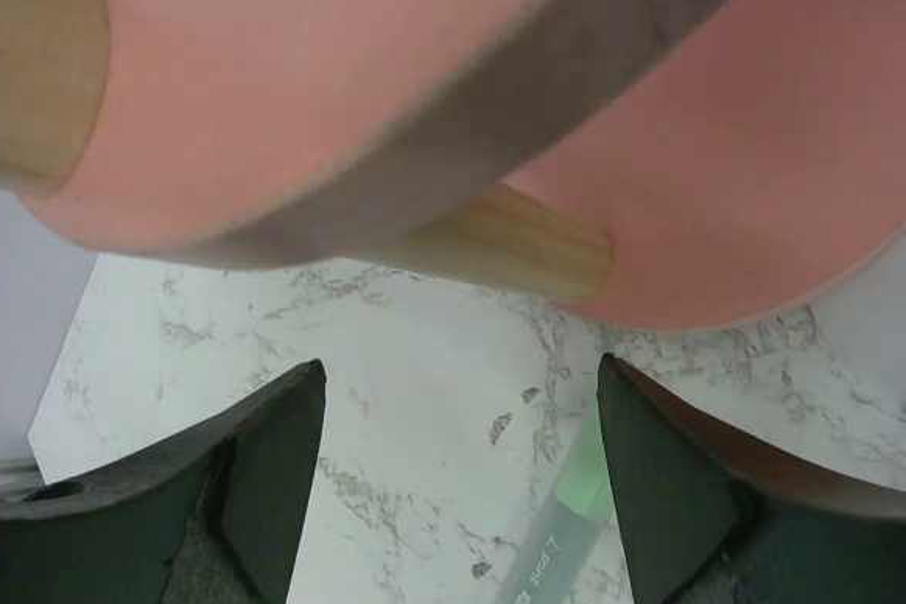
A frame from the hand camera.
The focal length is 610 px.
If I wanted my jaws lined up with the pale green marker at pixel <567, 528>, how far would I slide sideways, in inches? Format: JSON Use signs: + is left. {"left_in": -1.5}
